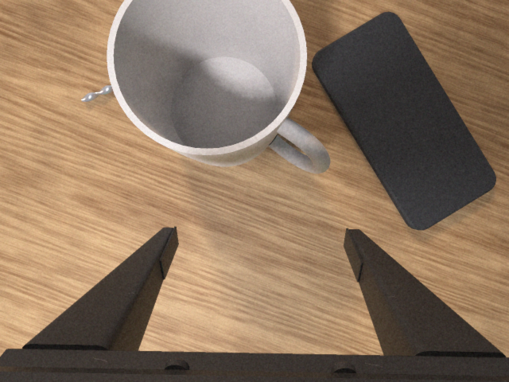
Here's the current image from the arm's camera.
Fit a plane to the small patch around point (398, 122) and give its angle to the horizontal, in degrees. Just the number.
0
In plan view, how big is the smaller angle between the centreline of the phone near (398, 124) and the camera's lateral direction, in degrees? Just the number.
59
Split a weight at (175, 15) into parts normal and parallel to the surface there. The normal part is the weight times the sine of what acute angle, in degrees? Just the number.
2
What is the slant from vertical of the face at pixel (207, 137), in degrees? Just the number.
90
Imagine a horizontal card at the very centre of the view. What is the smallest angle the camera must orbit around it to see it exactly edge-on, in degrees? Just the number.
89
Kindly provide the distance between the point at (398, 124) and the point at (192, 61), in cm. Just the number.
16.4
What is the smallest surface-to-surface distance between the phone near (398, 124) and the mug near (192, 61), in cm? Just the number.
3.2
